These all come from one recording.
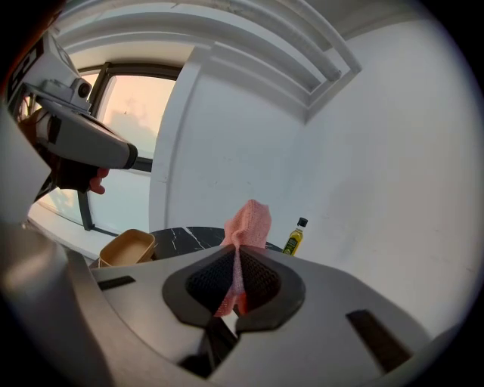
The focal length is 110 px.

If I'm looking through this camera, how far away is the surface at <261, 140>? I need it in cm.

Depth: 78.8 cm.

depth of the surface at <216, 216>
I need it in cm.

About 82.3 cm from the camera.

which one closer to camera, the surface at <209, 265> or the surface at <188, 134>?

That would be the surface at <209, 265>.

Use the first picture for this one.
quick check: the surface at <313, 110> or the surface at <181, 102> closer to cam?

Should be the surface at <181, 102>.

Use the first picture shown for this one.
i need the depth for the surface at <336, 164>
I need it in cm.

The camera is 60.8 cm from the surface at <336, 164>.

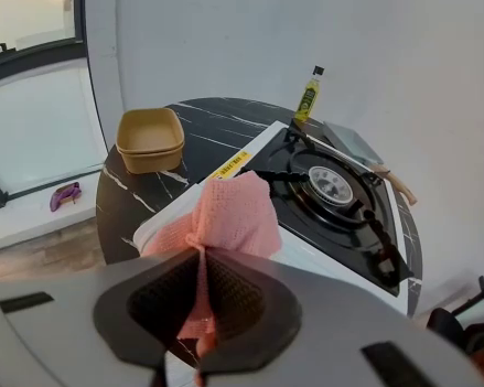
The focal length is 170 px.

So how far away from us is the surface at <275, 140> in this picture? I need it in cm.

Around 26.3 cm.

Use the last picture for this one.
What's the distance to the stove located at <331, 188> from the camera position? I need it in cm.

Maybe 22.7 cm.

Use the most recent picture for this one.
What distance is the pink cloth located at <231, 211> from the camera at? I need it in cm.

Roughly 11.3 cm from the viewpoint.

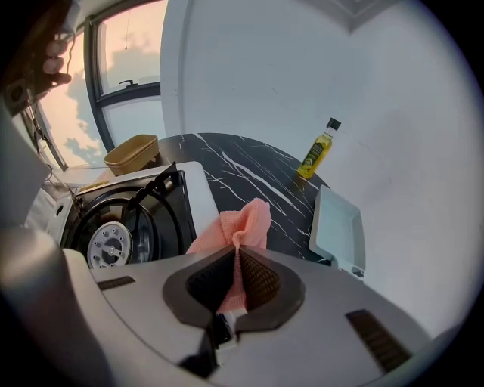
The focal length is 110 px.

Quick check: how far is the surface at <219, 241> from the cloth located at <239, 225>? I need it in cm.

Roughly 2.7 cm.

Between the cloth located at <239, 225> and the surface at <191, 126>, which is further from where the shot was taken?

My answer is the surface at <191, 126>.

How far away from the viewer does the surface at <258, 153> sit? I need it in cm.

42.0 cm, roughly.

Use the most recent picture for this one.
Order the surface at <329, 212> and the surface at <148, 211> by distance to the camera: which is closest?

It's the surface at <148, 211>.

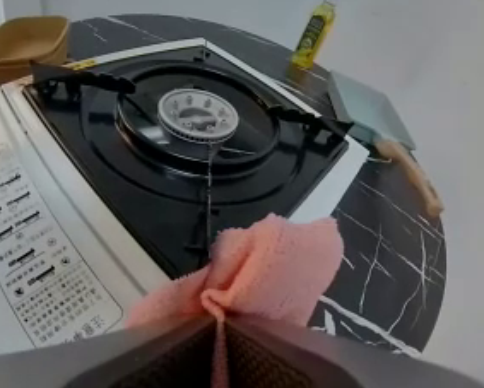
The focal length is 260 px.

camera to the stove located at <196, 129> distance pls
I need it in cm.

Close to 19.8 cm.

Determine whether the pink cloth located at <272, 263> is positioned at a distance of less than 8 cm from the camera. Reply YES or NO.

NO.

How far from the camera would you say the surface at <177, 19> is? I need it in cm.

The camera is 56.4 cm from the surface at <177, 19>.

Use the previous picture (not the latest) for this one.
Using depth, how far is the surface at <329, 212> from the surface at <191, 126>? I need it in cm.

Somewhere around 84.4 cm.

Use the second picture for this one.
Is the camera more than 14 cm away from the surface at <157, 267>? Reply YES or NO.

NO.

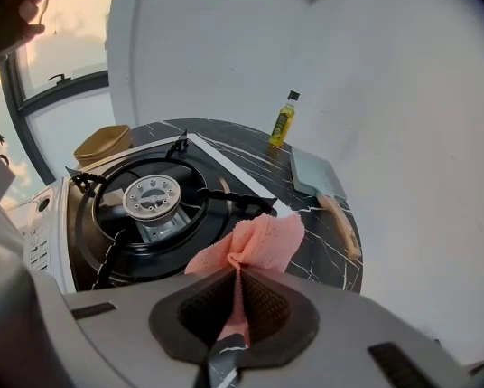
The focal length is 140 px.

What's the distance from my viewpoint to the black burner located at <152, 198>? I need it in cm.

The black burner located at <152, 198> sits about 14.6 cm away.

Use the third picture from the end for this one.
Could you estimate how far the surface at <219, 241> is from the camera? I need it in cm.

Roughly 11.0 cm.

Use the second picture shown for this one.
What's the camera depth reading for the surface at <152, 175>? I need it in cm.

25.3 cm.

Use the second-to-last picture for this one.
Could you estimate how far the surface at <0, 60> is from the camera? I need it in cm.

Its depth is about 21.1 cm.

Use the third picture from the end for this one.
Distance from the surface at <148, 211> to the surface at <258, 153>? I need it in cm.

Roughly 39.3 cm.

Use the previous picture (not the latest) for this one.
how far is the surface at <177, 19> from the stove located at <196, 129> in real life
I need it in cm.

It's about 54.8 cm.

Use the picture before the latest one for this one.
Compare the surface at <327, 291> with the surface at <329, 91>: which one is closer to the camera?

Pretty sure it's the surface at <327, 291>.

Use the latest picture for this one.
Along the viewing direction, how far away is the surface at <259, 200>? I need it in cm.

Estimated at 15.0 cm.

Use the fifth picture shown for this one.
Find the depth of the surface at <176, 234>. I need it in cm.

Looks like 11.2 cm.

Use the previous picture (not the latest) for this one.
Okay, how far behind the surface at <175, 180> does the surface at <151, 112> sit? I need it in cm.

Around 3.6 cm deeper.

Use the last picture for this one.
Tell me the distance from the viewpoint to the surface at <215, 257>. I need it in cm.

Close to 10.6 cm.

